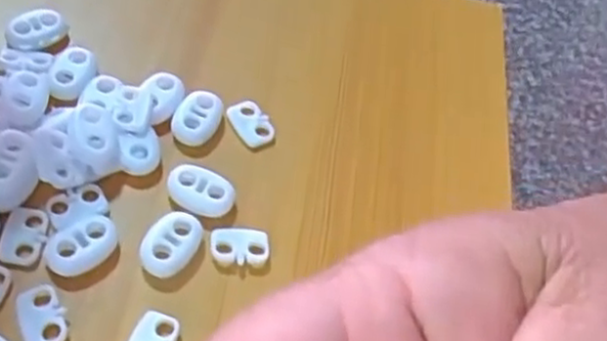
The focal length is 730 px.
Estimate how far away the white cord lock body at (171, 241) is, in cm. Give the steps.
Edges: (190, 214), (150, 274)
Physical span ≈ 2.2 cm
Span in pixels = √((190 - 150)² + (274 - 214)²) = 72 px
Depth = focal length × physical span / span in pixels = 730 × 2.2 / 72 = 22.3 cm
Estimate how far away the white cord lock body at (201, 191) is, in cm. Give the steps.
Edges: (167, 177), (233, 206)
Physical span ≈ 2.3 cm
Span in pixels = √((233 - 167)² + (206 - 177)²) = 72 px
Depth = focal length × physical span / span in pixels = 730 × 2.3 / 72 = 23.3 cm
